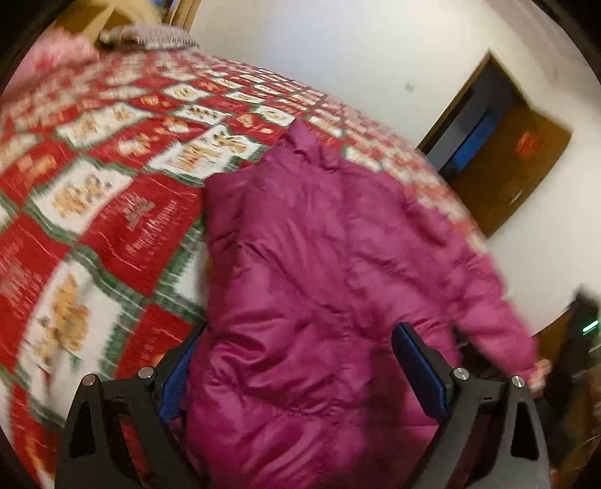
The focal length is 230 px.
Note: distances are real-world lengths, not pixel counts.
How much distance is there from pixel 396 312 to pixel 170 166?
0.20 meters

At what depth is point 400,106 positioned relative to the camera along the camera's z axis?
1.69 metres

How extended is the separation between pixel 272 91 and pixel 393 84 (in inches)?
70.24

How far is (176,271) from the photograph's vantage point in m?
0.11

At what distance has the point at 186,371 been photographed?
78 millimetres

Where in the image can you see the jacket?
(319, 263)

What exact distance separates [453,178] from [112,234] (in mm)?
3039

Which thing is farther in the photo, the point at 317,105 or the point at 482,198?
the point at 482,198

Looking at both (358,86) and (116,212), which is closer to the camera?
(116,212)

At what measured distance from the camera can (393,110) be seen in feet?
5.67

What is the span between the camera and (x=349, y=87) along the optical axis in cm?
161.9

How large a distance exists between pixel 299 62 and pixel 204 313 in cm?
218.7

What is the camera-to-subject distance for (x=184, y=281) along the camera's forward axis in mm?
112

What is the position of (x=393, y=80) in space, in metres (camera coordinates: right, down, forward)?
(0.822, -1.590, 1.505)

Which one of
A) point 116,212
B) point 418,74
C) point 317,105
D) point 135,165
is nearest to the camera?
point 116,212

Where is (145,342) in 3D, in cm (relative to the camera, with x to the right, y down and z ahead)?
(-7.2, 3.9, 8.3)

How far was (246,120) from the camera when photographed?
0.931 feet

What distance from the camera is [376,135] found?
699mm
